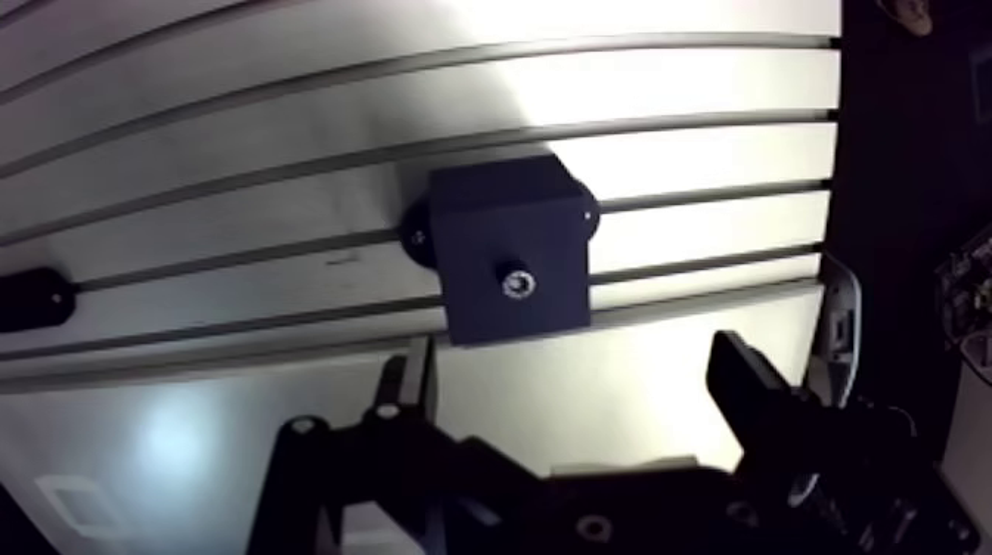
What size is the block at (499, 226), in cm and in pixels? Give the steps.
Physical size ≈ 9.6 cm
Edge pixels: (491, 163), (515, 338)
Size in the image = √((515 − 491)² + (338 − 163)²) = 177 px
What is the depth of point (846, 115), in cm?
122.4
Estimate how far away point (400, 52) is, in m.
0.28
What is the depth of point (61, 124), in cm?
28.3
